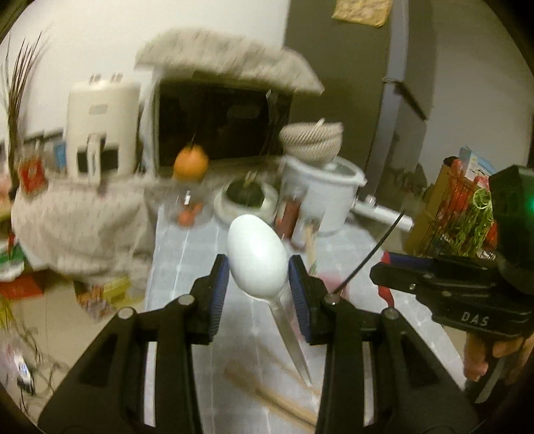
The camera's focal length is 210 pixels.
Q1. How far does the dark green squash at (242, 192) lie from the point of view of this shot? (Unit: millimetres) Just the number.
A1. 504

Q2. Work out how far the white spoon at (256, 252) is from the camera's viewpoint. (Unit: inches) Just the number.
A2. 4.2

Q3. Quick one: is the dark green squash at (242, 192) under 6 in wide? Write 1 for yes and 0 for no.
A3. 1

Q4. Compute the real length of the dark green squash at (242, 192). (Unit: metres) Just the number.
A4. 0.097

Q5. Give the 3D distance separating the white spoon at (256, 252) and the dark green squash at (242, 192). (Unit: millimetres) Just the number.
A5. 404

